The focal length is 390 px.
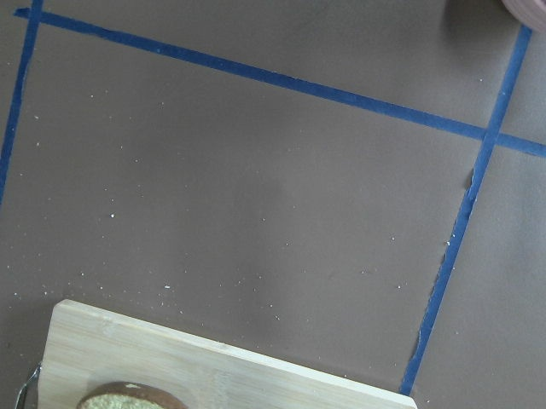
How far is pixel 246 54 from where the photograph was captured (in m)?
0.332

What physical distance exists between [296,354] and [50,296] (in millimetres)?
234

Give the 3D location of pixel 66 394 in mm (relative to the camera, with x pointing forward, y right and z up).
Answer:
(358, -190, -175)

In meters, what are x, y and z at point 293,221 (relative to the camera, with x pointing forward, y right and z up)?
(0.345, 0.017, -0.016)

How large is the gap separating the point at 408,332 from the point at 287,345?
0.108 metres

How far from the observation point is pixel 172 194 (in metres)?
0.349

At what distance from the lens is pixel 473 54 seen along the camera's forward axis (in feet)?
1.054

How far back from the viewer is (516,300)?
34.0cm

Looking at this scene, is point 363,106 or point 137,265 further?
point 137,265

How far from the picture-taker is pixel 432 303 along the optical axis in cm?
34.5

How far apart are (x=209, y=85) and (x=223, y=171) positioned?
0.244ft

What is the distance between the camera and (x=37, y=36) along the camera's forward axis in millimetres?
341

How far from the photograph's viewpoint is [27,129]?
351 millimetres

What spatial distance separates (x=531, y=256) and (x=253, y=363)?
0.836 ft

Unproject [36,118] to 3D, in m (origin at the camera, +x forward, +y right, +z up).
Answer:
(0.349, -0.211, 0.075)

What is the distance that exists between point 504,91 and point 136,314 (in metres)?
0.372

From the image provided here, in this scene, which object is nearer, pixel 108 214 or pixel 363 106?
pixel 363 106

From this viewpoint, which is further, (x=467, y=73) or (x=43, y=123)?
(x=43, y=123)

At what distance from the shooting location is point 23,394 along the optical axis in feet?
1.233

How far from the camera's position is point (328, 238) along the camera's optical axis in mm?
344

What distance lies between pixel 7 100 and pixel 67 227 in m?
0.124
